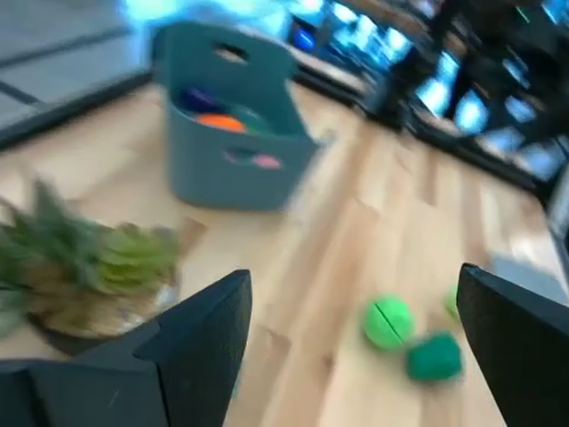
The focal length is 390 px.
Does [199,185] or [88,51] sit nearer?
[199,185]

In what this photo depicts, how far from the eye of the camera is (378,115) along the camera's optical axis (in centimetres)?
78.3

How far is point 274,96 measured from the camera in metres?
0.608

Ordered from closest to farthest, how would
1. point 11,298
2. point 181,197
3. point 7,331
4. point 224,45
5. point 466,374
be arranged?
point 11,298 < point 7,331 < point 466,374 < point 181,197 < point 224,45

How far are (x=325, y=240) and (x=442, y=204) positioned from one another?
0.264m

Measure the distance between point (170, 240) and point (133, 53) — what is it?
263.5 centimetres

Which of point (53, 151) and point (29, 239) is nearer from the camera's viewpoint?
point (29, 239)

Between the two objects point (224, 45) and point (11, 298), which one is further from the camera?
point (224, 45)

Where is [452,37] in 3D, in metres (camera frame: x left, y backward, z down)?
(-0.296, -0.654, -0.311)

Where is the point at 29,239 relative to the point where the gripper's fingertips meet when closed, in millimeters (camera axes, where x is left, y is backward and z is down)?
(171, -132, -5)

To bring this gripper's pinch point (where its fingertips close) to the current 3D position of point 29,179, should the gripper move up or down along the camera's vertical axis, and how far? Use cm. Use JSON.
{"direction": "up", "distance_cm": 5.5}

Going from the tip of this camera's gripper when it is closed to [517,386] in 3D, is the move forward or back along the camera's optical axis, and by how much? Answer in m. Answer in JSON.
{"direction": "back", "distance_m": 0.034}

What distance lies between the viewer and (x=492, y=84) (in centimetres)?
45.4

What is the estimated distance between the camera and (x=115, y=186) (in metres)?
0.441

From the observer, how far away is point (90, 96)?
52.6 centimetres

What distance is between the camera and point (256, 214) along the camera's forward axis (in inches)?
18.68

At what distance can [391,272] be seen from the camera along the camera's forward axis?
0.468 meters

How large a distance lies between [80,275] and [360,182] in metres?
0.437

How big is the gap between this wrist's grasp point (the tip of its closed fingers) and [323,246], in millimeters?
361

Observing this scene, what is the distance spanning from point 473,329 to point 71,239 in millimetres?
248

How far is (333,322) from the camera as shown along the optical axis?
389 millimetres

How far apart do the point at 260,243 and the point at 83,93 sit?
1.039ft

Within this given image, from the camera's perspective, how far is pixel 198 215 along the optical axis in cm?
44.5

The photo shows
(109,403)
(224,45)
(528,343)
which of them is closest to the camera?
(109,403)

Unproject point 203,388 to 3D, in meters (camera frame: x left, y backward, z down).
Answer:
(0.016, -0.075, 0.034)

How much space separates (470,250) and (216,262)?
14.75 inches

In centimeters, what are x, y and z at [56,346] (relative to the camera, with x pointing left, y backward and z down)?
(14.9, -26.1, 8.7)
